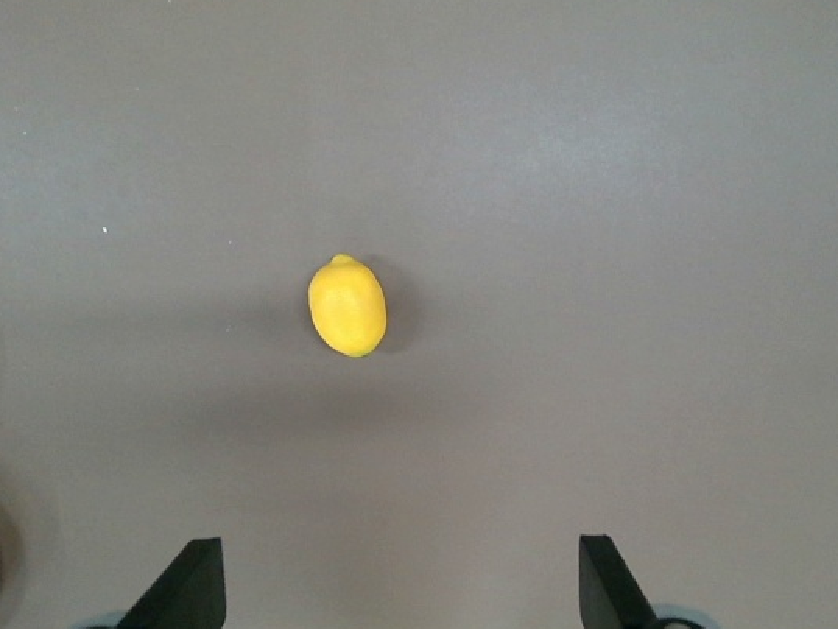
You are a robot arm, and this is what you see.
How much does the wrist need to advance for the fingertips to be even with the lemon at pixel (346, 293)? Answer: Approx. 36.1 cm.
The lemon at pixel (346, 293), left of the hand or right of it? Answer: Left.
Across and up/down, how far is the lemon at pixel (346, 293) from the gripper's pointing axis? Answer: Left: 6.7 cm, up: 4.8 cm.
